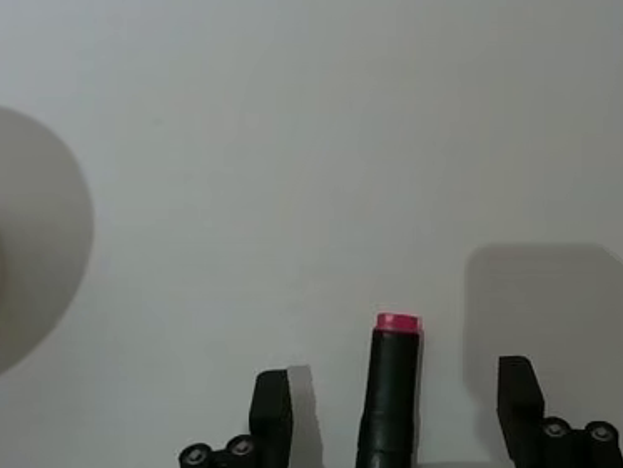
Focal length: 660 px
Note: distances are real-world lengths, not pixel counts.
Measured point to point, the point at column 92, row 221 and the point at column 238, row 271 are 5.4 cm apart.
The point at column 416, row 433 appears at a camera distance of 21.2 cm.
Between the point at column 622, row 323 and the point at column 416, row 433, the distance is 7.8 cm.
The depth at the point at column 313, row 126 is 23.6 cm.
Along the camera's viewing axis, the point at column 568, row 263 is 21.8 cm out.
